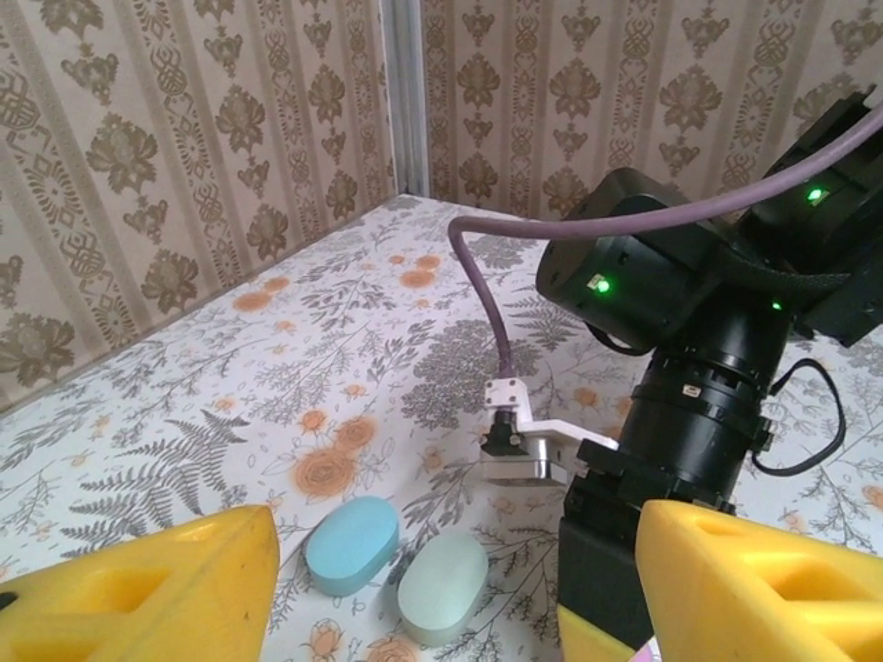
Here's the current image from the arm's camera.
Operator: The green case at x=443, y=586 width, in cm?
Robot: Looks like 4.3 centimeters.
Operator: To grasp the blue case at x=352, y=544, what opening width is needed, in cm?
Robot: Something like 6.0 centimeters.
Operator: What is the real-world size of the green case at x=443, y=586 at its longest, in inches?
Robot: Looks like 2.4 inches.
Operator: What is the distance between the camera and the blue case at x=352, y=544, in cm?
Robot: The camera is 30.8 centimeters from the blue case at x=352, y=544.
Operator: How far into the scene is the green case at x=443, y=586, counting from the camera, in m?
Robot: 0.287 meters or so.
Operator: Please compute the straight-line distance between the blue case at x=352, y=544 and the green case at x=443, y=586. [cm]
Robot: They're about 5.8 centimeters apart.
